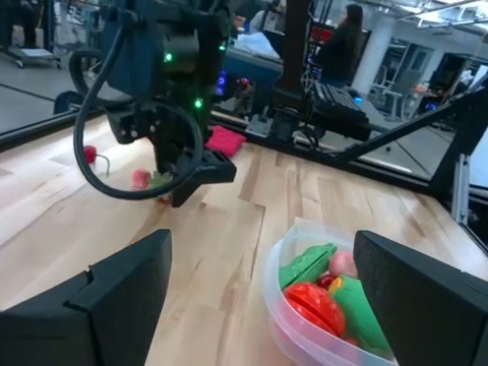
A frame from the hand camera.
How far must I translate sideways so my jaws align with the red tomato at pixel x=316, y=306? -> Right 6 centimeters.
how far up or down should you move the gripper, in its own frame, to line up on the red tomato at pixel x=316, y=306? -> Down 13 centimeters.
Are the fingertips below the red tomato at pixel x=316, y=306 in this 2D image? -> No.
